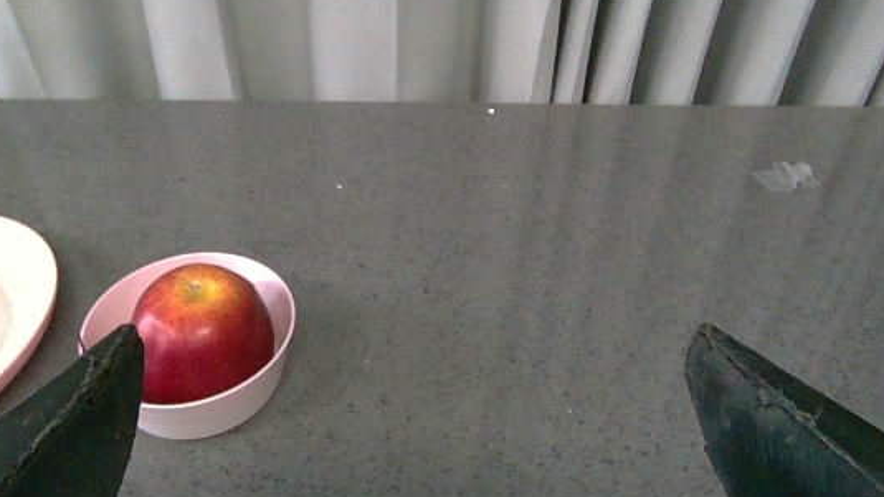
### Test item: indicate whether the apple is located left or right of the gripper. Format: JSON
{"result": "left"}

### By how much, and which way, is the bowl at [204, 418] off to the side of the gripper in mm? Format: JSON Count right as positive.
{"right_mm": -91}

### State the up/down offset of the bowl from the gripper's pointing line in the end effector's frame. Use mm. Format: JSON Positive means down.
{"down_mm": 206}

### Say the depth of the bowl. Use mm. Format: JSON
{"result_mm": 347}

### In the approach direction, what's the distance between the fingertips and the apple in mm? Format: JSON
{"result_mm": 182}

